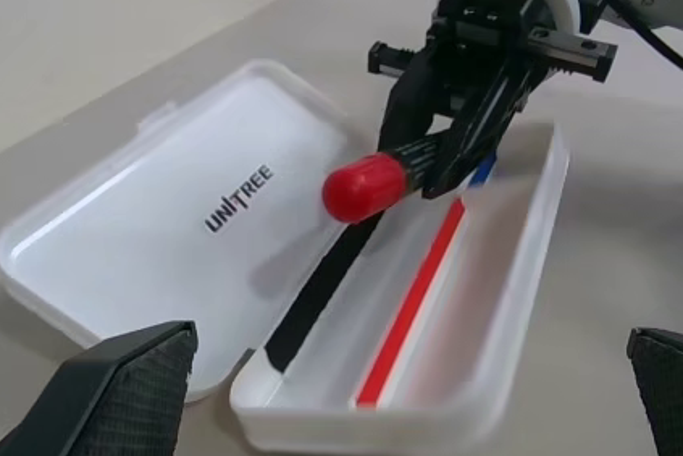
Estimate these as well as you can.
width of the red cap at x=370, y=183	1.7 centimetres.
camera range to the red cap at x=370, y=183	20.1 centimetres.
